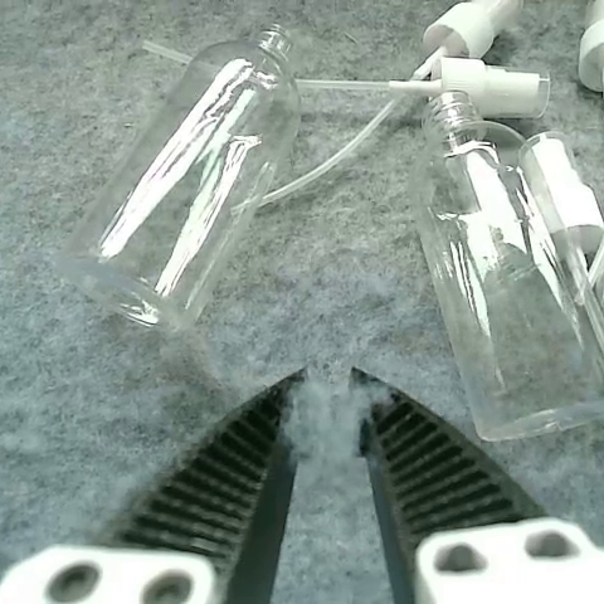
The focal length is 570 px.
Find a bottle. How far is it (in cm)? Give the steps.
Pixel: (147, 252)
Opposite edges: (141, 136), (257, 204)
Apparent size = sqrt((257 - 141)**2 + (204 - 136)**2) = 134 px
Real size ~ 3.9 cm
Distance from the camera = focal length * real size / apparent size = 570 * 3.9 / 134 = 16.6 cm
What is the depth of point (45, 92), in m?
0.22
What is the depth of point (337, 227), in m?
0.20
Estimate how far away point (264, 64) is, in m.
0.18
